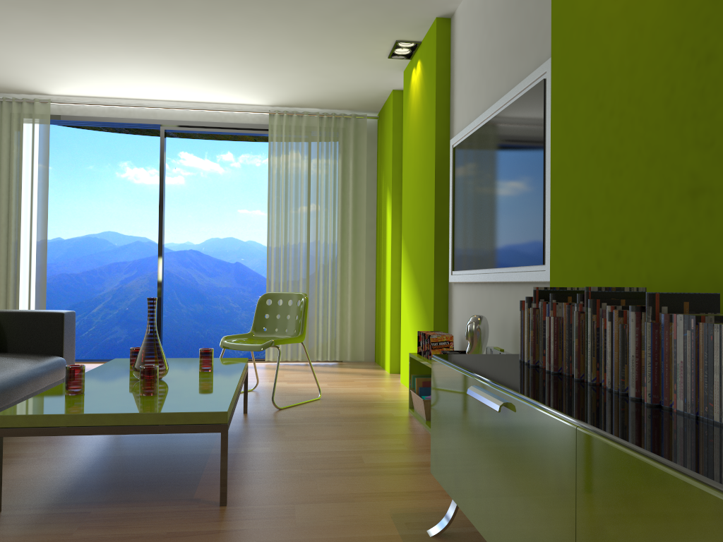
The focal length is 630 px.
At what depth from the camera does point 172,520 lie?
216 centimetres

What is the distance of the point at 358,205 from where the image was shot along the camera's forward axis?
653 centimetres

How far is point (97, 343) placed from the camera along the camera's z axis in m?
11.8

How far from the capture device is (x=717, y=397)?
1.11 metres

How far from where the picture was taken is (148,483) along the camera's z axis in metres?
2.55

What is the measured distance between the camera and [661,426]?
1.09 meters

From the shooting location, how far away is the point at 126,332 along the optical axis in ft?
39.6

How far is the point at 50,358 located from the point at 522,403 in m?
3.33

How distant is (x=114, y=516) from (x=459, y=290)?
2430 millimetres

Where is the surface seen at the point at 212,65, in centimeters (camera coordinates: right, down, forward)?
(-125, -172, 523)

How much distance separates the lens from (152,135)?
1228 cm

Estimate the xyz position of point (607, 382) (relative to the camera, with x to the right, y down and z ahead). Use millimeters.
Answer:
(583, 265, 1484)

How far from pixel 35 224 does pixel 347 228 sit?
10.0ft

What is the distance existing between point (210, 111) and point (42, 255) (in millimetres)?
2168

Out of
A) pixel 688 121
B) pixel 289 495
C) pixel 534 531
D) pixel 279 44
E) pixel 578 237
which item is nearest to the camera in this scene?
pixel 534 531

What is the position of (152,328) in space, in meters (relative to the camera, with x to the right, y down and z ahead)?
(-1.01, 0.28, 3.02)

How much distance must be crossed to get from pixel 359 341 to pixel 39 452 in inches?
151

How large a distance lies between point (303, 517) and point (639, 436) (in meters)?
1.48

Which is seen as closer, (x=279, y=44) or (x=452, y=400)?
(x=452, y=400)

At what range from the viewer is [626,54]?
1.91m

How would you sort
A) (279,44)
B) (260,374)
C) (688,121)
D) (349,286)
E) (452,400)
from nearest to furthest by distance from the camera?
(688,121) < (452,400) < (279,44) < (260,374) < (349,286)

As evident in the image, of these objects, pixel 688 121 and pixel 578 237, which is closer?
pixel 688 121
